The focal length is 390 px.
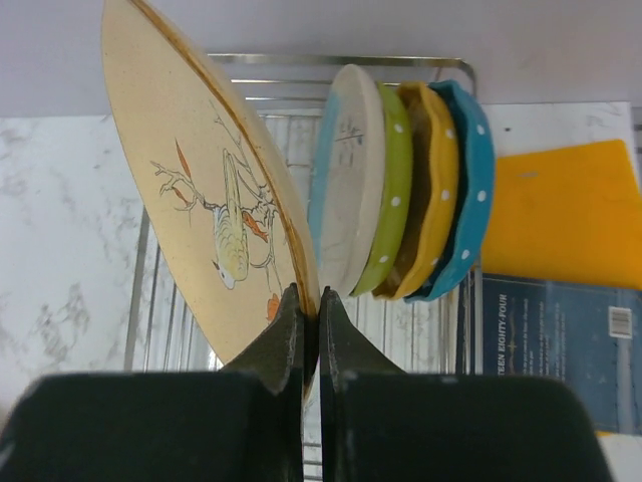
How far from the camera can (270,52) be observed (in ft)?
1.267

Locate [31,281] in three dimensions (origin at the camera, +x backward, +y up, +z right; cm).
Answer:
(-47.7, -4.9, -35.3)

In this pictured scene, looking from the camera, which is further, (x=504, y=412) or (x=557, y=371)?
(x=557, y=371)

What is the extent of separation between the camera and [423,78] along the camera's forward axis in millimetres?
407

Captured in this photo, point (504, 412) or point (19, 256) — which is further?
point (19, 256)

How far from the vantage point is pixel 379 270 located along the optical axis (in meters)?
0.293

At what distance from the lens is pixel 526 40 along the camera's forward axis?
36.7 cm

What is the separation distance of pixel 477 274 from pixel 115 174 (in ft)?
1.473

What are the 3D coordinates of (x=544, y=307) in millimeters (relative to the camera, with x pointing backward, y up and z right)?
(-407, -69, 235)

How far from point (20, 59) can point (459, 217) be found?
0.454 metres

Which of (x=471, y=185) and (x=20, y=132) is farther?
(x=20, y=132)

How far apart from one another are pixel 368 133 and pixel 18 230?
47.4 centimetres

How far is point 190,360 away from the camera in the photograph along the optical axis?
449mm

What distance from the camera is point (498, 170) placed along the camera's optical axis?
1.500ft

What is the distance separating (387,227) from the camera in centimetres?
27.3

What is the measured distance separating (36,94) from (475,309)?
0.559 meters

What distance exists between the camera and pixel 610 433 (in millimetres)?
388
